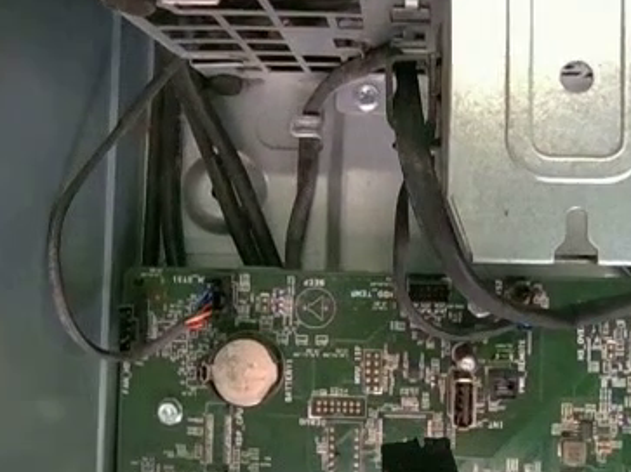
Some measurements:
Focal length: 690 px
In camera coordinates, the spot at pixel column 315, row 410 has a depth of 21.5 cm.
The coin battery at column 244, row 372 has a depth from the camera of 21.1 cm.
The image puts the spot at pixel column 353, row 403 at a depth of 21.4 cm.
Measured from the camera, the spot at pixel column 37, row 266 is 17.8 cm away.
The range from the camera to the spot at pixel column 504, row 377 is 20.5 cm.
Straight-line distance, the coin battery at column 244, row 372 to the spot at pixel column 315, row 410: 2.5 cm.
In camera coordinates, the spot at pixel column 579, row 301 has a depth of 20.5 cm.
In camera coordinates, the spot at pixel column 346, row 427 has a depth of 21.5 cm.
